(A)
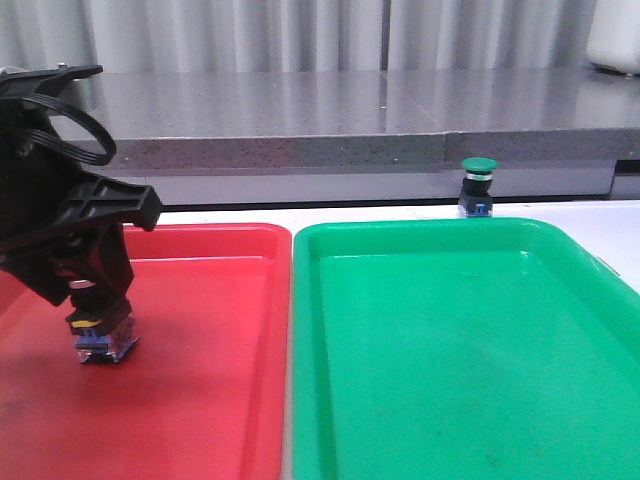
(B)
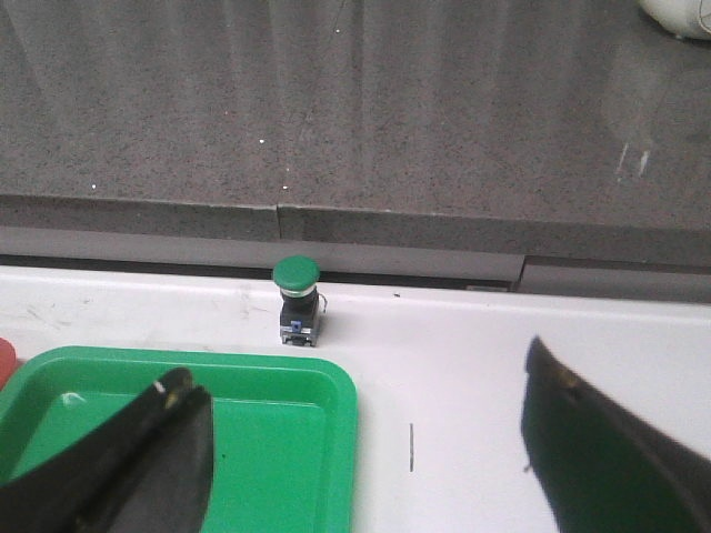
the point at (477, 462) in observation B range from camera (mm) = 395
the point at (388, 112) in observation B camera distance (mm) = 599
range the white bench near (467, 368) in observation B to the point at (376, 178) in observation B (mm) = 186
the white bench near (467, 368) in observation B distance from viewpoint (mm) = 456
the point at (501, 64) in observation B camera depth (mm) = 698
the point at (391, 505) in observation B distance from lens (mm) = 372
